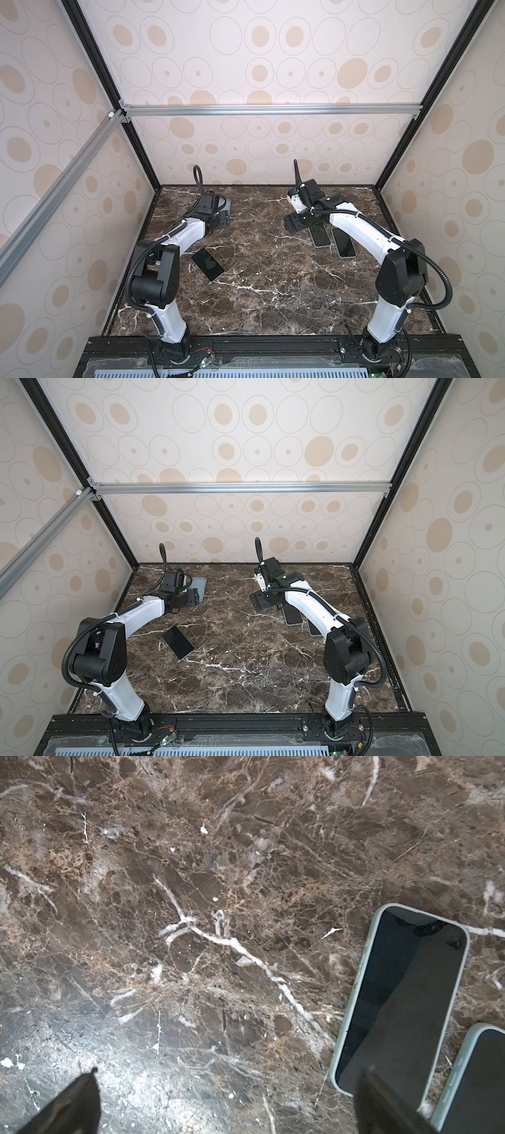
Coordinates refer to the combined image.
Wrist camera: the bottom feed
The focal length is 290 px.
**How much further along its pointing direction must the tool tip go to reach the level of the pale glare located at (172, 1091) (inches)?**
3.7 inches

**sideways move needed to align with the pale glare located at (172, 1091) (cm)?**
left by 4.4 centimetres

